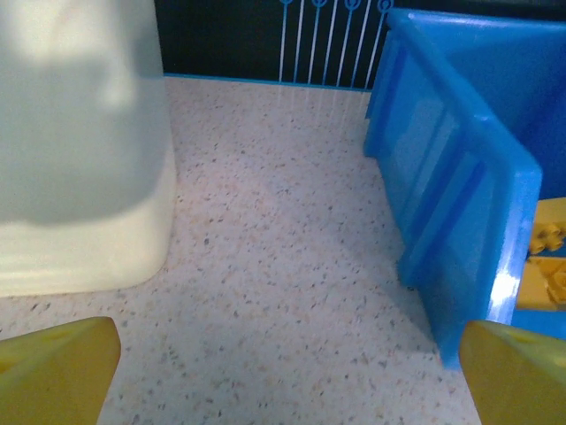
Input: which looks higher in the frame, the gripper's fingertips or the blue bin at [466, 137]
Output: the blue bin at [466, 137]
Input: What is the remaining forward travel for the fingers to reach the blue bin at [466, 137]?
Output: roughly 0.081 m
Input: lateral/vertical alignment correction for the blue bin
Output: right: 0.077 m; up: 0.034 m
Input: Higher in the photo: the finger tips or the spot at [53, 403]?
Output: the finger tips
